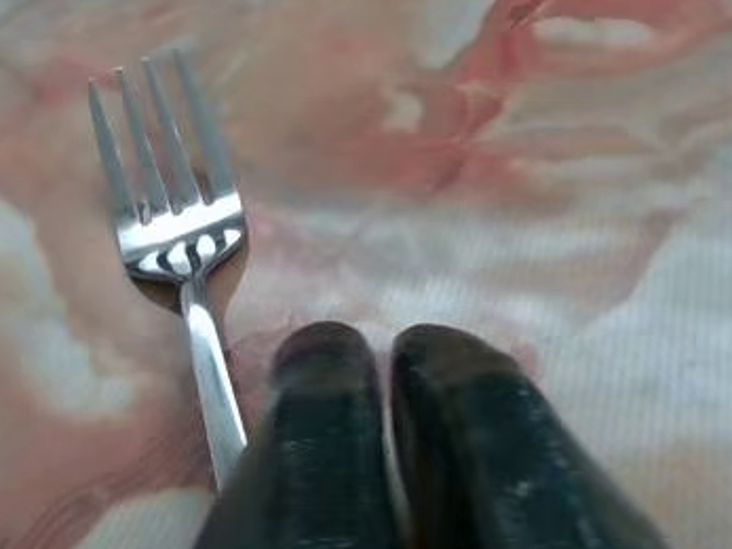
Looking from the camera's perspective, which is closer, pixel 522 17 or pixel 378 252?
pixel 378 252

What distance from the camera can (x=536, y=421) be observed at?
0.086m

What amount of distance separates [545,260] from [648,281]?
0.052 ft

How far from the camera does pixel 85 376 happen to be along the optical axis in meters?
0.133

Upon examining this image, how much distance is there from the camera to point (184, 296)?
14.3 centimetres

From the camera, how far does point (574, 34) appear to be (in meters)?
0.186

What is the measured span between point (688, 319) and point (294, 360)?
60 mm

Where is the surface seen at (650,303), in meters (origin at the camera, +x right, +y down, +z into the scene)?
(0.042, 0.004, 0.129)

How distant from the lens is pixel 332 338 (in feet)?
0.346

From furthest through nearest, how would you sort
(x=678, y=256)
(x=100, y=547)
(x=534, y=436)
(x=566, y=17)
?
(x=566, y=17), (x=678, y=256), (x=100, y=547), (x=534, y=436)

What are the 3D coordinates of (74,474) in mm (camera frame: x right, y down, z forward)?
(-43, 29, 120)

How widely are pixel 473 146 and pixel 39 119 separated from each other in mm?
104

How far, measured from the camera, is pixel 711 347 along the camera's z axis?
0.122 metres

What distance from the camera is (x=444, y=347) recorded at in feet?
0.340

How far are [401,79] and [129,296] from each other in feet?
0.252

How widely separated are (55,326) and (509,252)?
78 millimetres

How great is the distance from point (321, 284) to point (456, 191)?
31mm

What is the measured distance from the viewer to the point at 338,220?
153 millimetres

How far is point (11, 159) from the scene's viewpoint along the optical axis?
18.5cm

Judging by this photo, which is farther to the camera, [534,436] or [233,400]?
[233,400]

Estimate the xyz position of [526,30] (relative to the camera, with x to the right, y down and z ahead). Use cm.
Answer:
(3.5, -5.3, 19.0)

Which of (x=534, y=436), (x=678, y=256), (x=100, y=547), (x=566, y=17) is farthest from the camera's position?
(x=566, y=17)

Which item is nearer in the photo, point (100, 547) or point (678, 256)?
point (100, 547)
